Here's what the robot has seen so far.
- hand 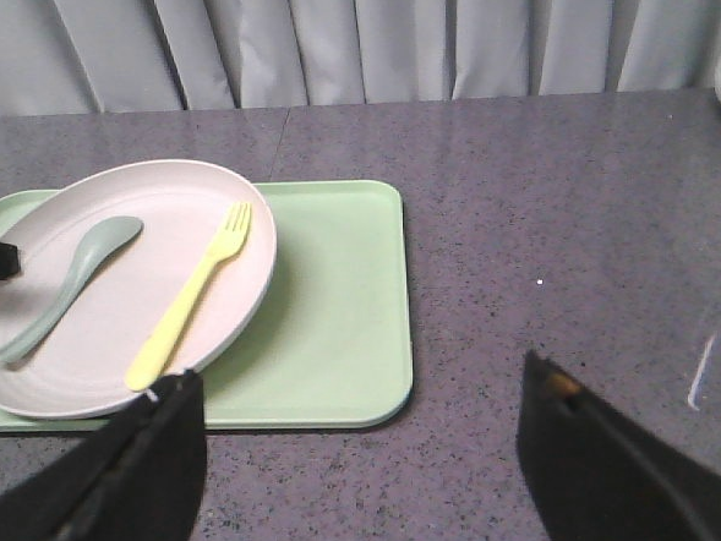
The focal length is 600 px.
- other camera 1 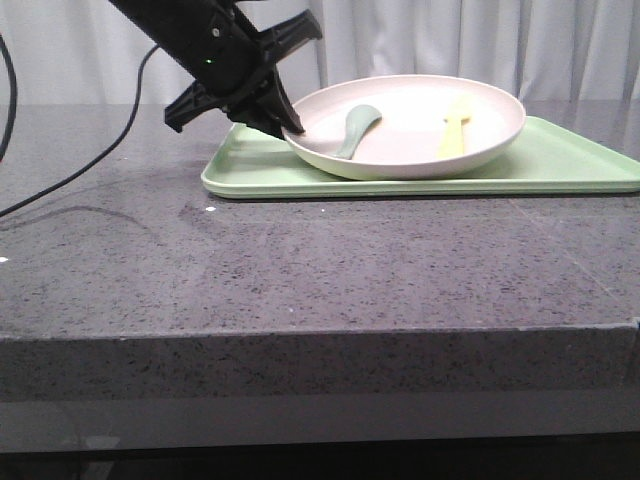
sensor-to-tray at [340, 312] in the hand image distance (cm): 42.9
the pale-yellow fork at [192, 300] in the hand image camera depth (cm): 44.0
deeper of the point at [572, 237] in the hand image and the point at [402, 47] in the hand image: point at [402, 47] in the hand image
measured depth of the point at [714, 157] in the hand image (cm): 57.6
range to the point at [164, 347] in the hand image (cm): 40.6
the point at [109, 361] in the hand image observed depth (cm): 39.9
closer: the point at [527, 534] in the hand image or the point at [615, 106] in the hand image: point at [527, 534] in the hand image
